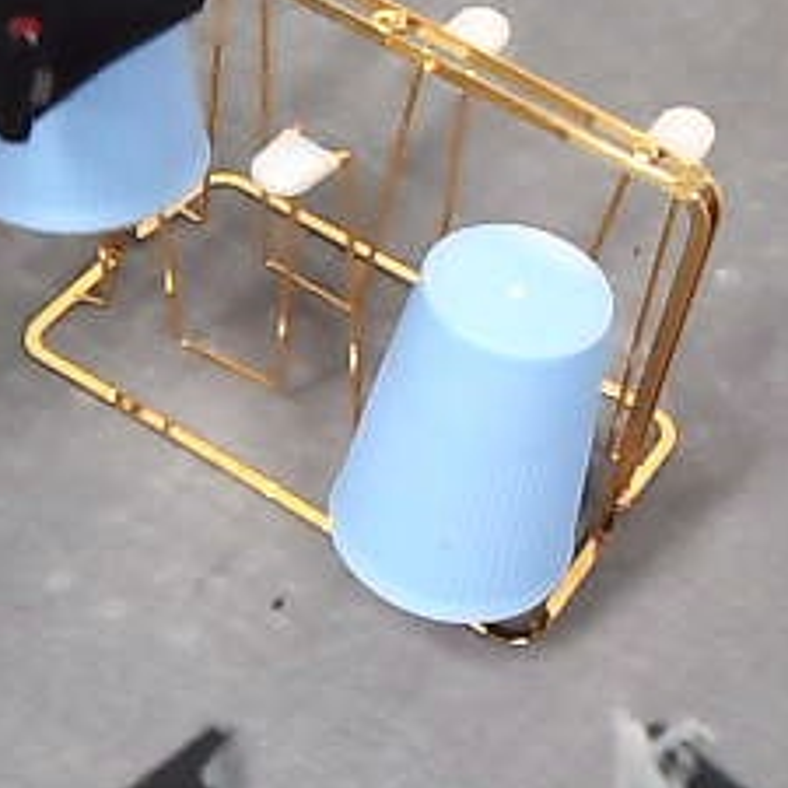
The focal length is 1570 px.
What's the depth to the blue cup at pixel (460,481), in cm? 45 centimetres.
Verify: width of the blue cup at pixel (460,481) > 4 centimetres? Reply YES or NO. YES.
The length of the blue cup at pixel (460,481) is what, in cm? 13 centimetres.
